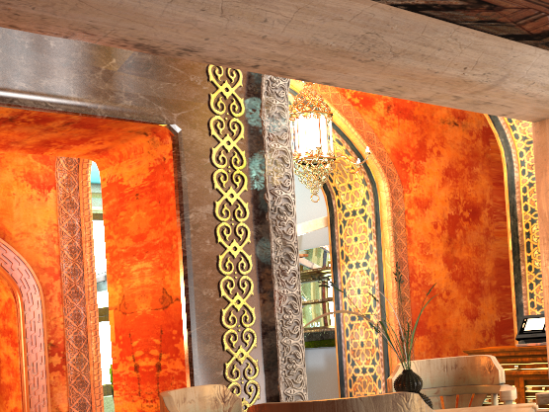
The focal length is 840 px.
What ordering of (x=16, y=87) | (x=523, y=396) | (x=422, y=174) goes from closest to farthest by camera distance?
(x=16, y=87)
(x=523, y=396)
(x=422, y=174)

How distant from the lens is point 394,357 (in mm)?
10374

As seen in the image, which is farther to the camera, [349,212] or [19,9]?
[349,212]

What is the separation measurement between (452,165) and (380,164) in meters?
1.37

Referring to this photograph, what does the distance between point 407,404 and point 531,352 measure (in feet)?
19.2

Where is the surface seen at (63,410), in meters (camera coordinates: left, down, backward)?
(1.84, 1.88, -8.24)

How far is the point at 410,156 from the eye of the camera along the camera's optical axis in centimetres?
1106

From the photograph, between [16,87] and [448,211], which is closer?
[16,87]

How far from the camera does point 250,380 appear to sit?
560 cm

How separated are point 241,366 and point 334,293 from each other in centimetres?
592

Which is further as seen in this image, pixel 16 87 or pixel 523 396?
pixel 523 396

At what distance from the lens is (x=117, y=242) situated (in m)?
6.29

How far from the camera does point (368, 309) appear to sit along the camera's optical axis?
10.8 meters

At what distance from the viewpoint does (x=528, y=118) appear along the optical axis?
455cm

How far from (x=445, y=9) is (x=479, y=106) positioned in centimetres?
113

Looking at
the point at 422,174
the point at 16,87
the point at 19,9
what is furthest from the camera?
the point at 422,174

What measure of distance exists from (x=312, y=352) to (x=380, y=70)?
9542 millimetres

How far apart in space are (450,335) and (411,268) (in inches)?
43.9

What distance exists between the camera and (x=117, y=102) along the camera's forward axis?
5456 millimetres

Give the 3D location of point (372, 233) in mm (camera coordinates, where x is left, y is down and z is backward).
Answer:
(-1214, 338, -10810)

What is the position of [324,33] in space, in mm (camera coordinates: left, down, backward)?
(-180, -644, -3306)

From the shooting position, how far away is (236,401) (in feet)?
13.7

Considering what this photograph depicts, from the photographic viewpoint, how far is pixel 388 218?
418 inches
